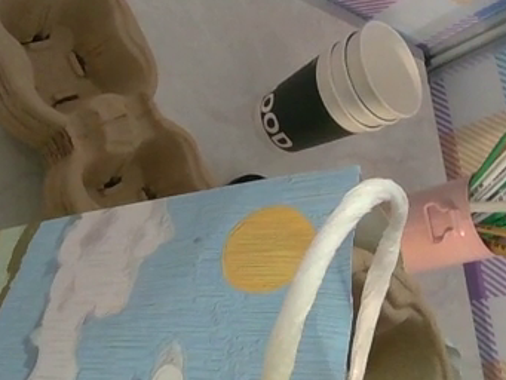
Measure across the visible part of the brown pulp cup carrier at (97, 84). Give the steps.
Real size: about 10.5 cm
Endpoints: (9, 131), (152, 56)
Apparent size = sqrt((152 - 9)^2 + (131 - 56)^2) = 161 px
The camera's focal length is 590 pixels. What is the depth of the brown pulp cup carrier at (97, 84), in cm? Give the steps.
Depth = focal length * real size / apparent size = 590 * 10.5 / 161 = 38.5 cm
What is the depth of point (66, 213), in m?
0.345
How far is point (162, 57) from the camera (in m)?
0.516
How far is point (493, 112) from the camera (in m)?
0.868
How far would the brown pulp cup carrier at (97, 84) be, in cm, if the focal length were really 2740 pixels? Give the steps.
Depth = focal length * real size / apparent size = 2740 * 10.5 / 161 = 178.7 cm
